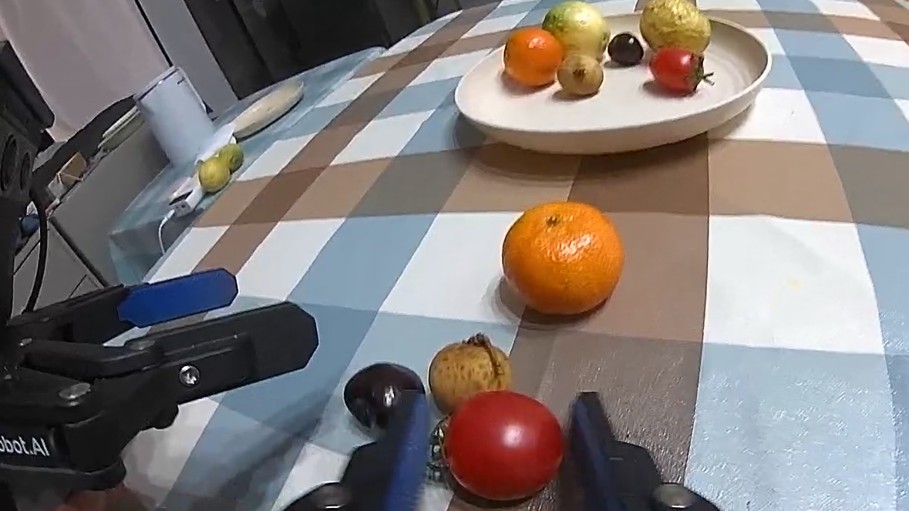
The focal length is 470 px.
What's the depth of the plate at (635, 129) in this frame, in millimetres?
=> Somewhere near 196 millimetres.
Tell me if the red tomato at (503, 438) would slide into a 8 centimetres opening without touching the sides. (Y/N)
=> Y
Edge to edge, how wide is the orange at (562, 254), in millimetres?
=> Looks like 41 millimetres.
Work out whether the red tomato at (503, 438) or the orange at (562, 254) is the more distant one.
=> It's the orange.
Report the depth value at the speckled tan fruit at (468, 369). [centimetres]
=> Roughly 13.8 centimetres from the viewpoint.
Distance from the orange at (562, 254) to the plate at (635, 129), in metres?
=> Somewhere around 0.086 metres.
